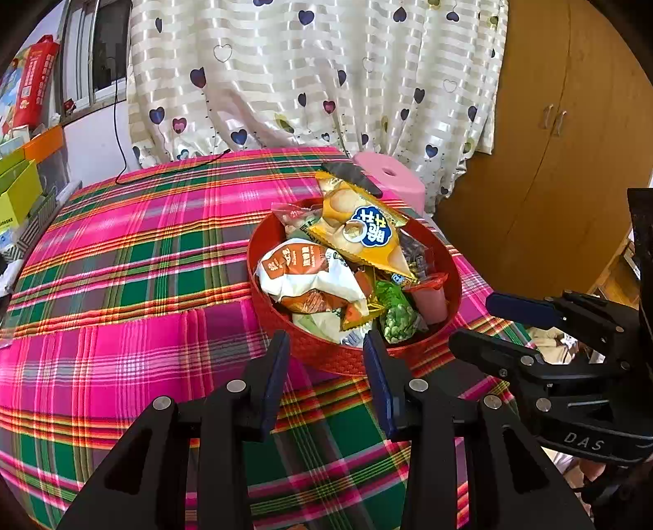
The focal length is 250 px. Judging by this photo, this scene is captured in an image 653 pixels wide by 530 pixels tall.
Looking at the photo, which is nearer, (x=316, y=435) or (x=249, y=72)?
(x=316, y=435)

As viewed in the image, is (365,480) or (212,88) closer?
(365,480)

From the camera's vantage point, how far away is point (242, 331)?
221 millimetres

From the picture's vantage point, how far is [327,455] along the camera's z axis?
14.9 centimetres

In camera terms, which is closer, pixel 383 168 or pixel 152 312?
pixel 152 312

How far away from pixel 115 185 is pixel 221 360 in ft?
1.786

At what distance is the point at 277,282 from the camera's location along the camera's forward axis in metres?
0.177

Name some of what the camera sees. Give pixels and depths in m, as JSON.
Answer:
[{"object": "plaid tablecloth", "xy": [119, 285], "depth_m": 0.231}]

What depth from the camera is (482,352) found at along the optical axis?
4.12 inches

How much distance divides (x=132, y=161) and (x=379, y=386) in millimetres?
817

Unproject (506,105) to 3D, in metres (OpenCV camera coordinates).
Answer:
(0.671, -0.605, 0.622)

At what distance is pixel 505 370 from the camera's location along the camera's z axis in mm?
88

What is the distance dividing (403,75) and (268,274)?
789 mm

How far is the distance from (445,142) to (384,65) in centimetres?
35.8

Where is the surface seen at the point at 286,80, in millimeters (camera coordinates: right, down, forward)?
(-106, -507, 554)

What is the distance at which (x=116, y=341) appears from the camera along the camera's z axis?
0.181 metres

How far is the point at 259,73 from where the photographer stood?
50.8 centimetres

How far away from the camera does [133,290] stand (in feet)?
0.756
